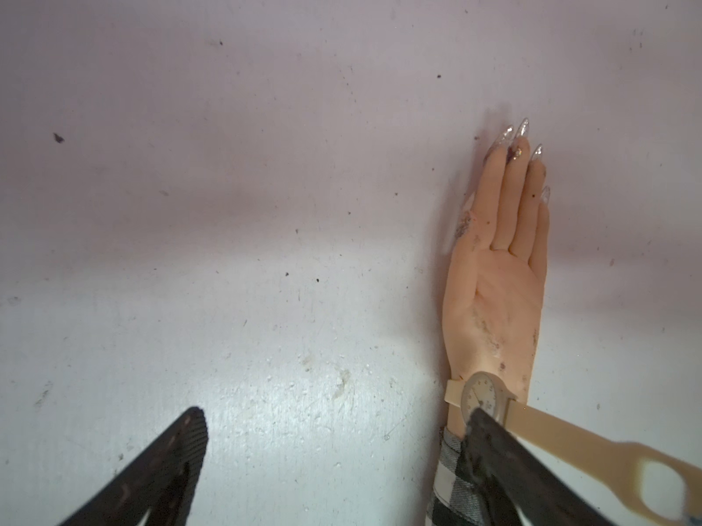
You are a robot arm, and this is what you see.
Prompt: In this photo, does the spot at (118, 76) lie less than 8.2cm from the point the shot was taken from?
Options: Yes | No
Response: No

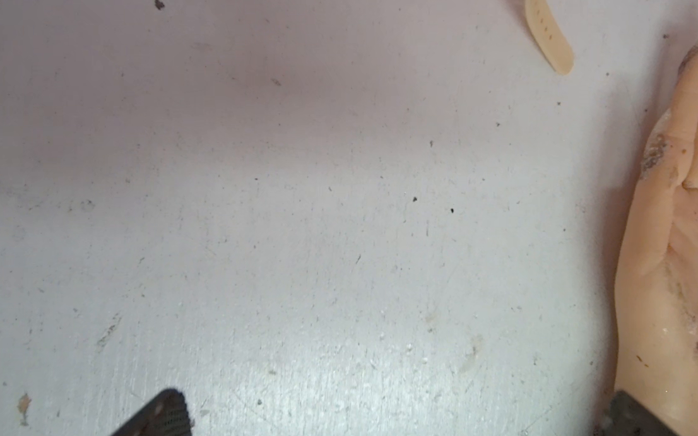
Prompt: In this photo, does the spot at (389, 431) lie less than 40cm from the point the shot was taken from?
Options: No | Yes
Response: Yes

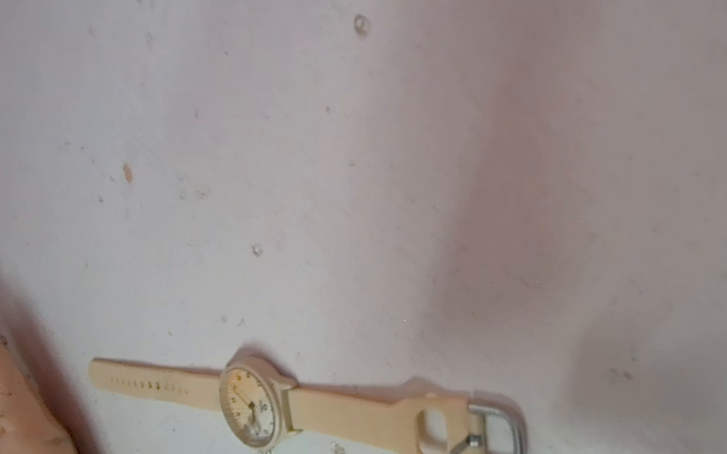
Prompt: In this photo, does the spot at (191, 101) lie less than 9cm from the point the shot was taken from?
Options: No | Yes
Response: No

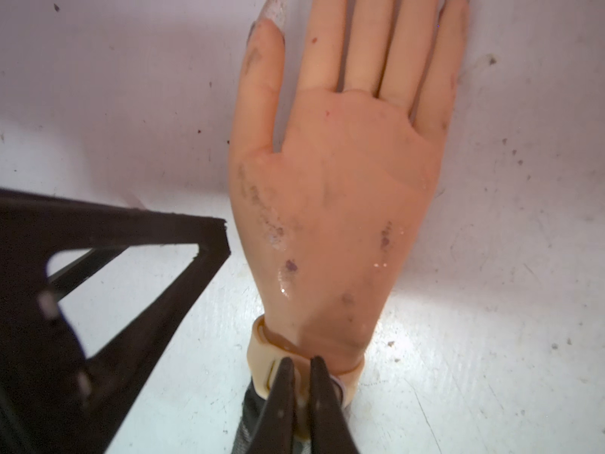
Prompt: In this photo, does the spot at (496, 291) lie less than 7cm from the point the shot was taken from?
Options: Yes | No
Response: No

